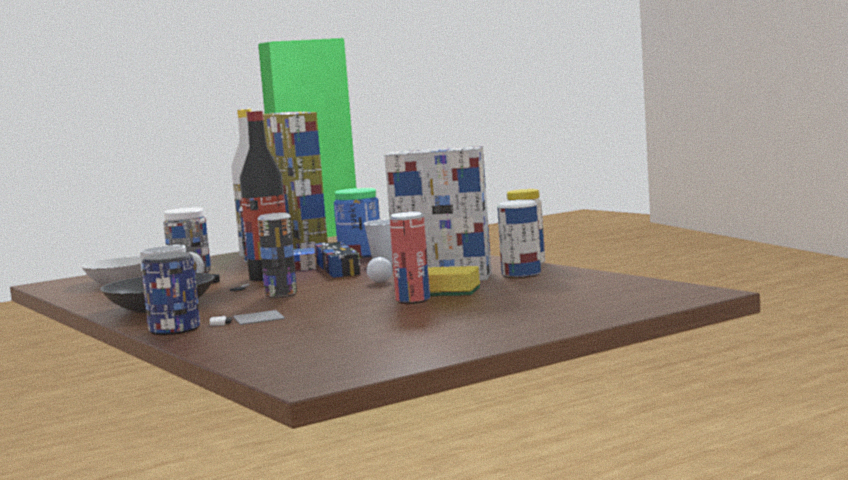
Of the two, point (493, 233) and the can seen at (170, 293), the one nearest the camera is the can seen at (170, 293).
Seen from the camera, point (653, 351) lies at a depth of 4.1 metres.
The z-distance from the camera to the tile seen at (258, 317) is 1.8 metres.
